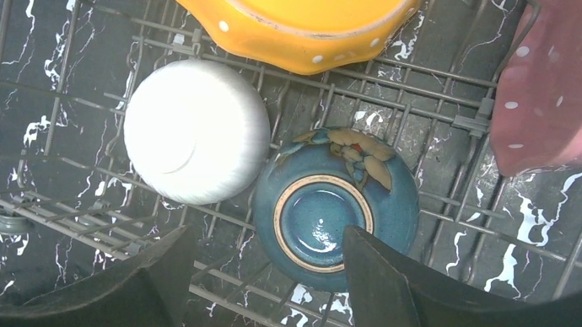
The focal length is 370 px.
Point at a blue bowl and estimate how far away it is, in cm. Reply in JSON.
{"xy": [336, 181], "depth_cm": 21.7}
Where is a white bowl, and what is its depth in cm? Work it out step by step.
Location: (196, 122)
Edge pixels: (124, 123), (269, 140)
Apparent size = √((269 - 124)² + (140 - 123)²) = 146 px
Physical size ≈ 10.5 cm
Depth = focal length · physical size / apparent size = 370 · 10.5 / 146 = 26.6 cm
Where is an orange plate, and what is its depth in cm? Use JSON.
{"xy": [310, 25], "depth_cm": 19.8}
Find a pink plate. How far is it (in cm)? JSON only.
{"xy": [562, 101], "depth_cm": 17.6}
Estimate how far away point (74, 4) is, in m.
0.353
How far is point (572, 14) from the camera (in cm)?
19.9
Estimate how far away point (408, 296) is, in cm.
7.9
